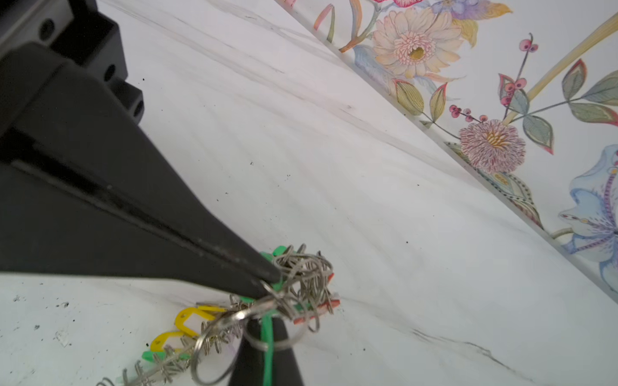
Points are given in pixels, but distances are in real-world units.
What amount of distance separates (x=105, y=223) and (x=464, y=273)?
0.43 meters

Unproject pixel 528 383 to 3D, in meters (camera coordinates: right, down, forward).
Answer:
(0.229, 0.189, 0.368)

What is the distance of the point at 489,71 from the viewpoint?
0.45 metres

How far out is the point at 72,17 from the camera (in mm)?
72

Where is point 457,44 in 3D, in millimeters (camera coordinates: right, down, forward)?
(214, -206, 454)

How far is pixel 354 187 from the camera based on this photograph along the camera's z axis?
40.4 centimetres

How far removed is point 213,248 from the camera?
0.08 meters

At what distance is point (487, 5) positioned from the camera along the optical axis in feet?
1.35

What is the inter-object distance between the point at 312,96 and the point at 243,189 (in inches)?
7.86

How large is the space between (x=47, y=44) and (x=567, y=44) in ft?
1.69

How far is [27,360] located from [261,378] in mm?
261

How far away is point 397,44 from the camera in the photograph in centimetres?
50.4

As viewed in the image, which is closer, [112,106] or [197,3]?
[112,106]

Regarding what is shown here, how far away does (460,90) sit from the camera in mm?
486

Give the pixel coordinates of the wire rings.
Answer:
(306, 273)

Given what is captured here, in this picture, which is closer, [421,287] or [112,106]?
[112,106]

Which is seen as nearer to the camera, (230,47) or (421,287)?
(421,287)

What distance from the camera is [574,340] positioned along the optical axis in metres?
0.42
